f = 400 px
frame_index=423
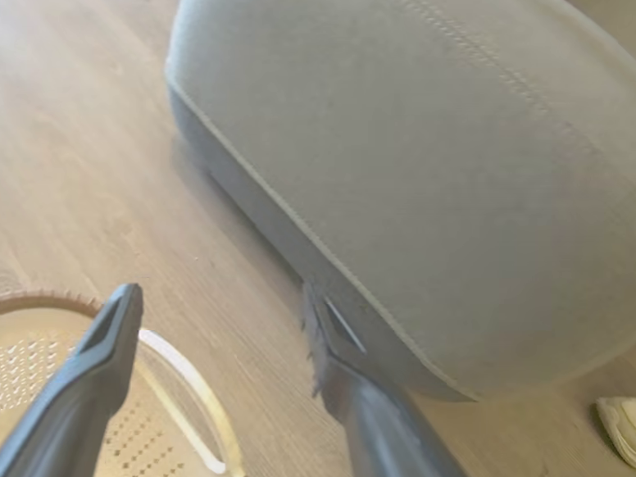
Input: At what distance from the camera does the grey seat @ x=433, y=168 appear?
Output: About 0.369 m.
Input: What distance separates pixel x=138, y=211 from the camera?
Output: About 0.485 m.
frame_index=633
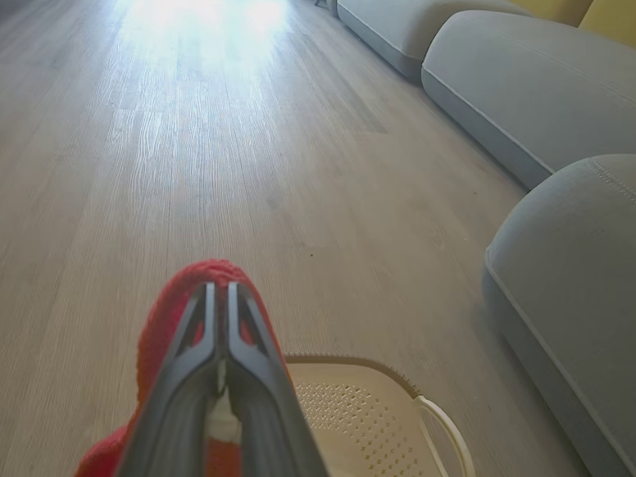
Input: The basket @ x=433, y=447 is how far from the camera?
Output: About 0.463 m.
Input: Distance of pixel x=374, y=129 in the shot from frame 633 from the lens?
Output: About 1.428 m.
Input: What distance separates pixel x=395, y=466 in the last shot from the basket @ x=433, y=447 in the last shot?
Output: About 0.069 m.
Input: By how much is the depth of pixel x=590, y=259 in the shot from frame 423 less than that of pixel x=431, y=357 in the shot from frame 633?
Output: 0.394 m.
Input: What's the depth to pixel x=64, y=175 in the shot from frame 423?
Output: About 0.454 m.
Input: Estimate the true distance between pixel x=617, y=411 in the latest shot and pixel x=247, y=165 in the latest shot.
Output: About 0.865 m.
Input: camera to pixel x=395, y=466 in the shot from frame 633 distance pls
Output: About 0.501 m.
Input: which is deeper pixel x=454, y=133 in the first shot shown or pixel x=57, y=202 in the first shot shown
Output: Pixel x=57, y=202 in the first shot shown.
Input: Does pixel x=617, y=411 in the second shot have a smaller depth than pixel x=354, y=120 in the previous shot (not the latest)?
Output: No.
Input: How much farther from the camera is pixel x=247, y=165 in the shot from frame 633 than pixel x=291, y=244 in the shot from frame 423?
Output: 0.583 m.
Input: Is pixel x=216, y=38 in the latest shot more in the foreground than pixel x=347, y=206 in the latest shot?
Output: No.
